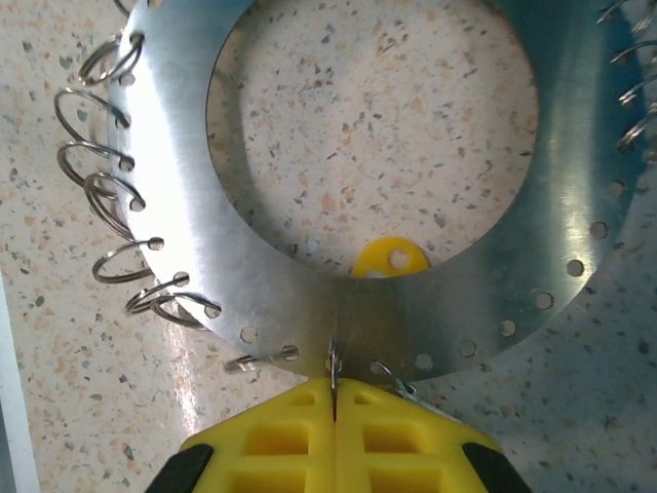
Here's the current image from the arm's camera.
depth from camera for the spot at 175,253
4.5 inches
distance camera the spot at 466,324
4.3 inches
I'd like the distance from the camera to the spot at 456,400.
4.7 inches
How far is the spot at 456,400 away from the spot at 175,253?
3.6 inches
